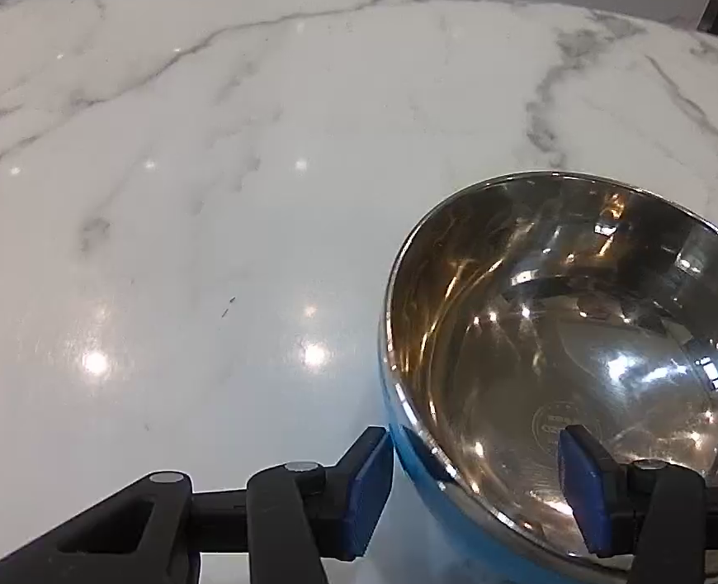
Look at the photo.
Operator: Say the depth of point 597,358. Answer in mm. Roughly is fine. Leave out the unit.
Robot: 174
Operator: What's the depth to point 625,351? Answer in mm. Roughly is fine. Leave out the unit.
Robot: 176
Operator: distance from camera to point 455,561? Answer in mm. Roughly is fine. Leave out the unit.
Robot: 174
Operator: Can you see whether point 532,296 or point 82,159 is farther from the camera?
Robot: point 82,159
Operator: camera to point 681,347 distance pls
Answer in mm. Roughly is fine. Leave out the unit.
Robot: 177
